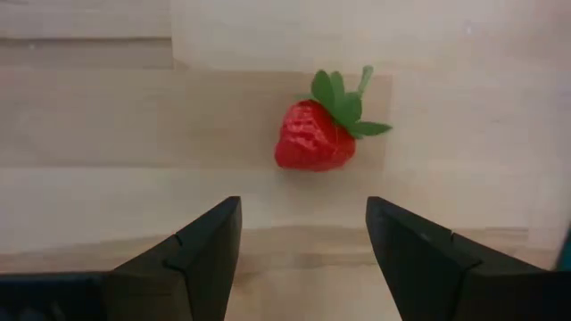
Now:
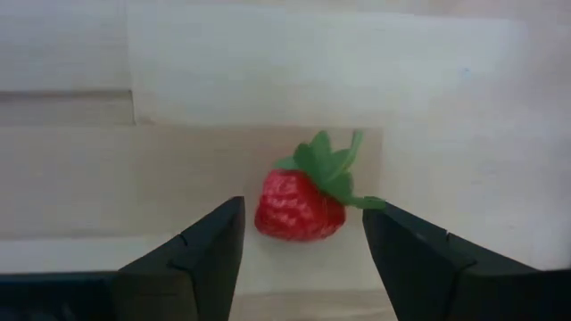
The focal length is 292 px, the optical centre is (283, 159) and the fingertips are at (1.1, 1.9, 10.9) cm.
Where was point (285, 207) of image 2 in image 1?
[303, 131]
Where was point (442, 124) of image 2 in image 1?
[448, 75]
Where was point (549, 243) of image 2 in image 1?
[552, 197]
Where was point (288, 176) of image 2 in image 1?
[304, 105]
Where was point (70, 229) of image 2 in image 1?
[120, 160]
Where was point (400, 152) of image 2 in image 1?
[408, 99]
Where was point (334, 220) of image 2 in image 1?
[345, 148]
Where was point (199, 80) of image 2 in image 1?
[229, 31]
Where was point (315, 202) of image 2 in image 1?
[328, 127]
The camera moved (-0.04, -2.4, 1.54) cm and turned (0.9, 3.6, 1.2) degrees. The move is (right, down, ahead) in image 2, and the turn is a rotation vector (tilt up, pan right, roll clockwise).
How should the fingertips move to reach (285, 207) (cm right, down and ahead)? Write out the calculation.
Same point in image 1: (303, 131)
Lens distortion: small
With the camera's turn undone = (303, 131) rotated by (-0.9, -3.6, -1.2) degrees = (284, 135)
Shift in y = 135 - 207 = -72 px
Pixels from centre = 135 - 159 = -24 px
Depth = (focal length * move down - pixels from centre * move ahead) / shift = (292 * (-2.4) - (-24) * 1.54) / (-72) = (-700.8 - (-36.96)) / (-72) = -663.84 / (-72) = 9.2 cm
Right of the camera = (x - centre x) * depth / focal length = (285 - 283) * 9.2 / 292 = 0.1 cm
Down from the camera = (y - centre y) * depth / focal length = (207 - 159) * 9.2 / 292 = 1.5 cm
From the fingertips = (right, down, depth) - fingertips = (0.1, 1.5, 9.2) - (1.1, 1.9, 10.9) = (-1.0, -0.4, -1.7) cm
If I closed now, would that point be between the fingertips? yes
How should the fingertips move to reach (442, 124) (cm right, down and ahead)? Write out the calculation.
Same point in image 1: (448, 75)
Lens distortion: small
With the camera's turn undone = (448, 75) rotated by (-0.9, -3.6, -1.2) degrees = (422, 79)
Shift in y = 79 - 124 = -45 px
Pixels from centre = 79 - 159 = -80 px
Depth = (focal length * move down - pixels from centre * move ahead) / shift = (292 * (-2.4) - (-80) * 1.54) / (-45) = (-700.8 - (-123.2)) / (-45) = -577.6 / (-45) = 12.8 cm
Right of the camera = (x - centre x) * depth / focal length = (442 - 283) * 12.8 / 292 = 7.0 cm
Down from the camera = (y - centre y) * depth / focal length = (124 - 159) * 12.8 / 292 = -1.5 cm
From the fingertips = (right, down, depth) - fingertips = (7.0, -1.5, 12.8) - (1.1, 1.9, 10.9) = (5.9, -3.4, 1.9) cm
If I closed now, would that point be between the fingertips? no
